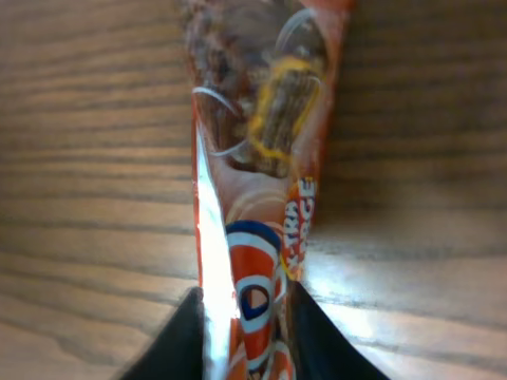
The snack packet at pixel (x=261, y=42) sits 3 in from the gripper's fingertips.
